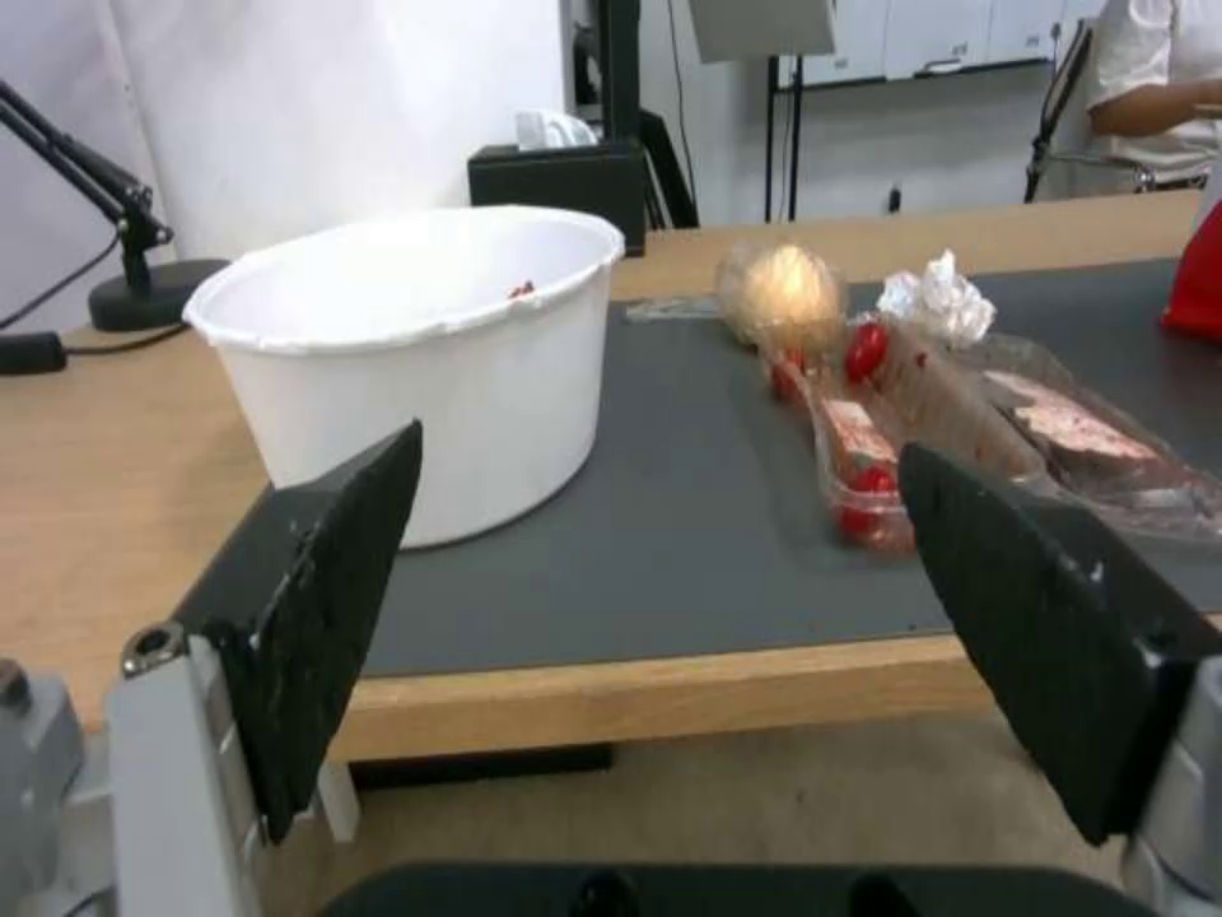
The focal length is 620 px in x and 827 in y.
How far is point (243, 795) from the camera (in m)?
0.075
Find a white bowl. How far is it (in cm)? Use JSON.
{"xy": [420, 357], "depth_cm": 27.4}
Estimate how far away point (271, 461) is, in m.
0.331
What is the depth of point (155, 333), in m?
0.633
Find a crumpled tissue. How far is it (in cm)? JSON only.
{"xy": [941, 294], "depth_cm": 45.0}
